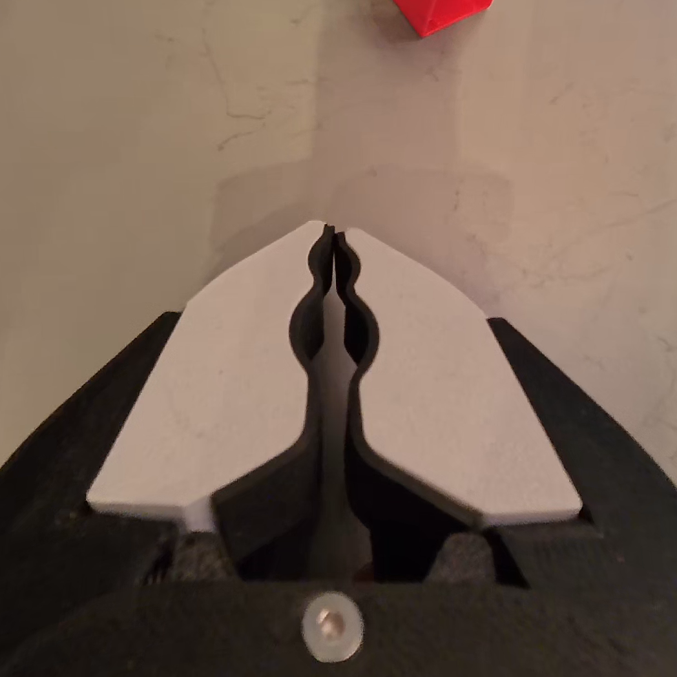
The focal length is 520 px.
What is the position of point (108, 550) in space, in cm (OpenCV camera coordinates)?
(-2.7, 2.3, 6.4)

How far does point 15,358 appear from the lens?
0.146 meters

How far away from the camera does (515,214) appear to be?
0.167 meters

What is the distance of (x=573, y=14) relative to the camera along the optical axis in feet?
0.597

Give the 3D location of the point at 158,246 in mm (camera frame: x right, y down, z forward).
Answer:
(-55, -30, 155)

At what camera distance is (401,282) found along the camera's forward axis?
105mm

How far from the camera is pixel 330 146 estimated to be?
165 millimetres

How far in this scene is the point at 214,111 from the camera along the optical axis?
163 millimetres

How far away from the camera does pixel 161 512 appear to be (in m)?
0.068

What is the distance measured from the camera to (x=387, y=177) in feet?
0.541

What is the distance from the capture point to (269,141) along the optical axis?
0.163 metres

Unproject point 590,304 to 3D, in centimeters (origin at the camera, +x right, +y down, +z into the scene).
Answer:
(7.9, -1.3, 16.4)
